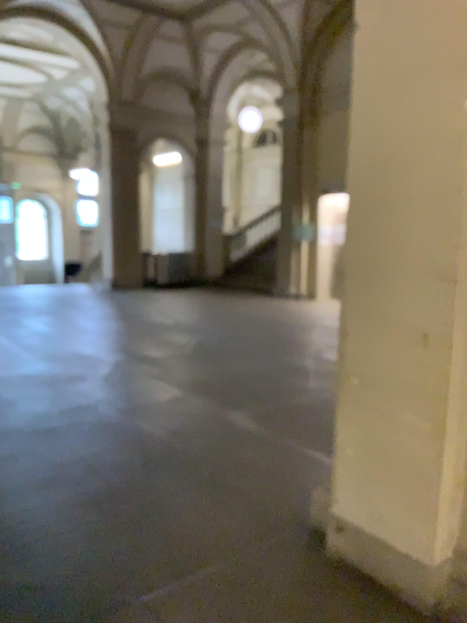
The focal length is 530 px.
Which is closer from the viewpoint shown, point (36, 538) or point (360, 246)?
point (360, 246)

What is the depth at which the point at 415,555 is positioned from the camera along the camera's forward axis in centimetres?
224

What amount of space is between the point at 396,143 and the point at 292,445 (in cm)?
248

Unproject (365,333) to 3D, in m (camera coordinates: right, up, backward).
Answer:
(0.58, -0.11, -2.37)

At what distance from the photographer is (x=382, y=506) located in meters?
2.37

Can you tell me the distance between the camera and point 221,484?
3.32 meters

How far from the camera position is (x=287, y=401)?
4.90m

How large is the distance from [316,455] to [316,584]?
144 centimetres

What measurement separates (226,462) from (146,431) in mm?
831

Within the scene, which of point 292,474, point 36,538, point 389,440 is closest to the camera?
point 389,440

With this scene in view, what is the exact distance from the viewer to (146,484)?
3.29 metres

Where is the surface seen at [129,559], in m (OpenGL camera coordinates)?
(-0.51, -1.20, -2.53)

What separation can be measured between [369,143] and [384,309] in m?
0.71

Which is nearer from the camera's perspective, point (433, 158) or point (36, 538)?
point (433, 158)

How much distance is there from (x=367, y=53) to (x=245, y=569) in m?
2.38

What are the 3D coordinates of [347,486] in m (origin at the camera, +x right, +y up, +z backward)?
(0.54, -0.84, -2.52)

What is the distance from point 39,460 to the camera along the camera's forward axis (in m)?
3.60

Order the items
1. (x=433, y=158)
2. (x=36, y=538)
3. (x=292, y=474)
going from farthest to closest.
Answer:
(x=292, y=474), (x=36, y=538), (x=433, y=158)

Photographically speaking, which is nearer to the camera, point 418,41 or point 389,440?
point 418,41

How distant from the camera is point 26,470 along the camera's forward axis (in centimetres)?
345

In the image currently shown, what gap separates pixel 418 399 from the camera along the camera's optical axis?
7.16 ft

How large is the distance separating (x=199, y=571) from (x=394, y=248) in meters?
1.71

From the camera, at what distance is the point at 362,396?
7.91 feet
